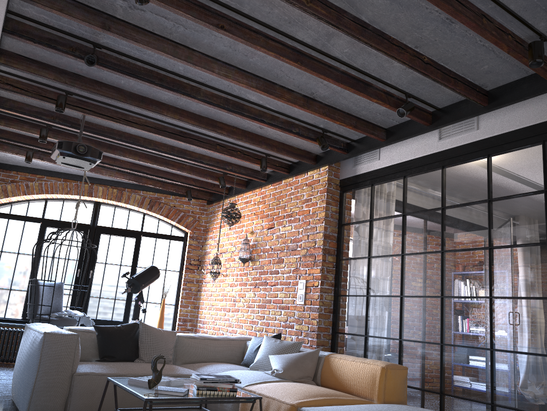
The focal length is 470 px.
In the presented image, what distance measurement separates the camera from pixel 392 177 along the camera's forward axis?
4.60m

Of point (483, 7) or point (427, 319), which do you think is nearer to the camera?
point (483, 7)

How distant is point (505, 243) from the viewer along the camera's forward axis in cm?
353

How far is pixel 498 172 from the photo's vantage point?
3.69 metres

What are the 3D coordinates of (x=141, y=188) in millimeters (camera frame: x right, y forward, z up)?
(-2042, 7316, 316)

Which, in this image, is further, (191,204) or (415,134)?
(191,204)

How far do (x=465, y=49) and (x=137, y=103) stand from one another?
8.86ft

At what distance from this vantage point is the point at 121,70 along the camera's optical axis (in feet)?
11.9

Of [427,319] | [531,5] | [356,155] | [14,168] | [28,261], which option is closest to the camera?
[531,5]

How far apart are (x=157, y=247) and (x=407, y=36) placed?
43.0 meters

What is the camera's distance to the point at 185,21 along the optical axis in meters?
3.11

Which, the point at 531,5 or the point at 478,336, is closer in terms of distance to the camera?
the point at 531,5

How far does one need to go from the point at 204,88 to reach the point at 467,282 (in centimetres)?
266

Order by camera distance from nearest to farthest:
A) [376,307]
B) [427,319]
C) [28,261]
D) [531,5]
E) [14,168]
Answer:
[531,5]
[427,319]
[376,307]
[14,168]
[28,261]

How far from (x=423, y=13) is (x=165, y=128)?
2.90 metres

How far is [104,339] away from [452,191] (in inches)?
130

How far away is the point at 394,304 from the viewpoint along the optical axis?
14.1ft

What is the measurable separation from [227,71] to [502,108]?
2176mm

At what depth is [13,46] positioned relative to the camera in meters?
3.61

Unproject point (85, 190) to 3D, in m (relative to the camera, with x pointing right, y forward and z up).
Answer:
(-2.80, 7.08, 0.27)

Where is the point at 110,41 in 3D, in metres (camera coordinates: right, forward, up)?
(-1.18, 3.43, 1.21)

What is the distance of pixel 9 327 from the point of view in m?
6.48

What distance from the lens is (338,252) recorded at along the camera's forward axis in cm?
504
